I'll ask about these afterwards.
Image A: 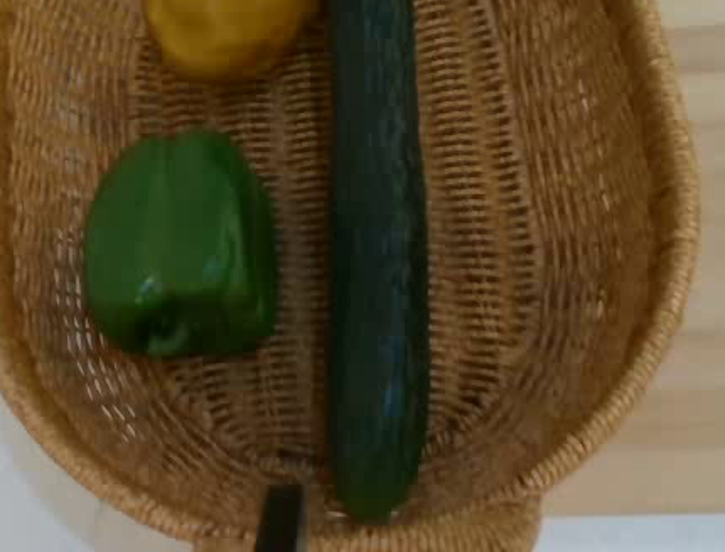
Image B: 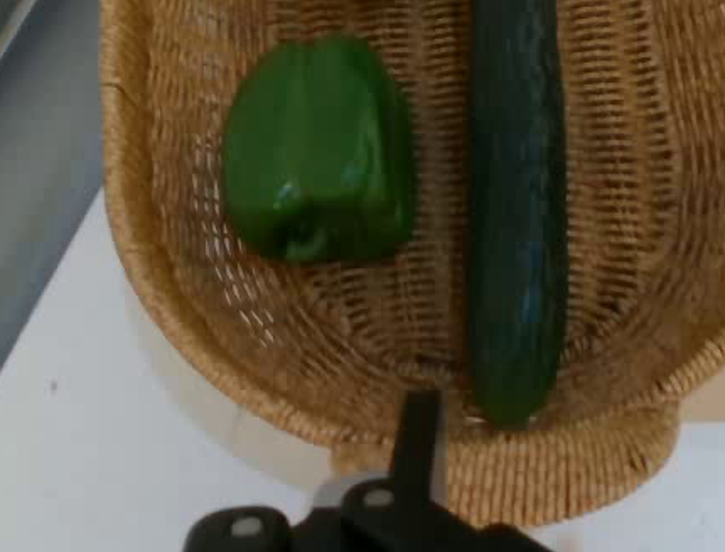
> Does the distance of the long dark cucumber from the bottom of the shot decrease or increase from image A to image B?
increase
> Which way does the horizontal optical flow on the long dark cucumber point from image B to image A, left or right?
left
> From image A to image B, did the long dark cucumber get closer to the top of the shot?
yes
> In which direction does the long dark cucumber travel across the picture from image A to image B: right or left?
right
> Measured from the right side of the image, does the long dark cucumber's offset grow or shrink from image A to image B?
shrink
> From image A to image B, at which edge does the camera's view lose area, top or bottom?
top
